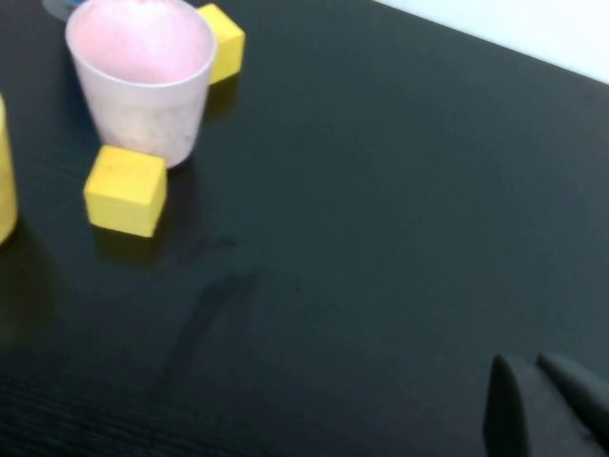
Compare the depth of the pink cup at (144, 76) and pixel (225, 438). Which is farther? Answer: The pink cup at (144, 76).
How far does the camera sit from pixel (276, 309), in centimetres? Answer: About 36.4 centimetres.
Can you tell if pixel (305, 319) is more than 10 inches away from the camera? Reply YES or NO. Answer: YES.
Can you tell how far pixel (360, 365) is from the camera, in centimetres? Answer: About 35.5 centimetres.
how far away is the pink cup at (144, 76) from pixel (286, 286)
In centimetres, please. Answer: About 18.4 centimetres.
